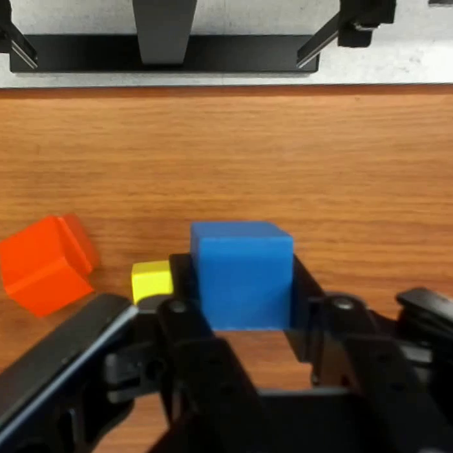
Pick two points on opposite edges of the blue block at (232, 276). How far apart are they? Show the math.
Actual span ≈ 3.1 cm
Edges: (196, 276), (293, 276)
Span in the image = 293 − 196 = 97 px
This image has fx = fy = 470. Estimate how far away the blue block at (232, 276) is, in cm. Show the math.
Depth = focal length × actual span / span in the image = 470 × 3.1 / 97 = 15.0 cm
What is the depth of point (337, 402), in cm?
9.3
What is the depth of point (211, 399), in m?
0.084
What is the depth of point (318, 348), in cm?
12.8
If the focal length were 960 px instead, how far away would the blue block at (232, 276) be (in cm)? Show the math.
Depth = focal length × actual span / span in the image = 960 × 3.1 / 97 = 30.7 cm
